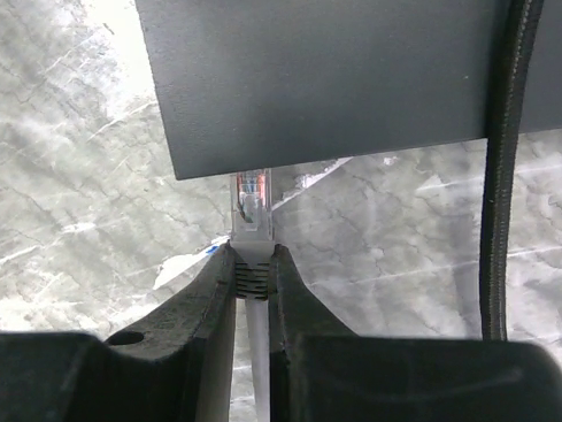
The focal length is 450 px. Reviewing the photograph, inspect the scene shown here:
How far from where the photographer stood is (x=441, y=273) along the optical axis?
15.4cm

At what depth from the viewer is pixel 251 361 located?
0.041 m

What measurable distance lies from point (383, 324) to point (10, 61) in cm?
14.8

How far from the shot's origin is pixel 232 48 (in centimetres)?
10.3

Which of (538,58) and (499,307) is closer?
(538,58)

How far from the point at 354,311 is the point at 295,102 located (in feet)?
0.274

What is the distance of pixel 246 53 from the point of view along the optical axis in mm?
103

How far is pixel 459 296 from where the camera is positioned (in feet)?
0.516

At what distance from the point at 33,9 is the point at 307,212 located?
101 mm

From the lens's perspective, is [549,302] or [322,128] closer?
[322,128]

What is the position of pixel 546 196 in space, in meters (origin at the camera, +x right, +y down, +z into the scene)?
(0.084, -0.005, 0.143)

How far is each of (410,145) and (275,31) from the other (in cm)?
4.3

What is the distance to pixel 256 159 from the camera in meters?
0.113

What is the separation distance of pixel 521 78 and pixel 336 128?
0.043 m

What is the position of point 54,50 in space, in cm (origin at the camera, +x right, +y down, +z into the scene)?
(-6.7, -4.7, 13.0)

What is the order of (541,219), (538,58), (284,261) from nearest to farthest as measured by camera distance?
(538,58), (284,261), (541,219)

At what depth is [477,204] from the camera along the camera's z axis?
0.145 meters

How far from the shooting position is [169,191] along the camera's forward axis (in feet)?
0.477

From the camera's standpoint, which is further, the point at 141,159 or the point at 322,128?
the point at 141,159

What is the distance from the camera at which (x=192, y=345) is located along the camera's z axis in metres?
0.069

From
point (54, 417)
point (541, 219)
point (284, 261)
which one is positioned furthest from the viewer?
point (541, 219)

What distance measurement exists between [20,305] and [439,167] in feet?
0.505

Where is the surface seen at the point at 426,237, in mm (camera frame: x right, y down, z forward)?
(48, 9, 149)
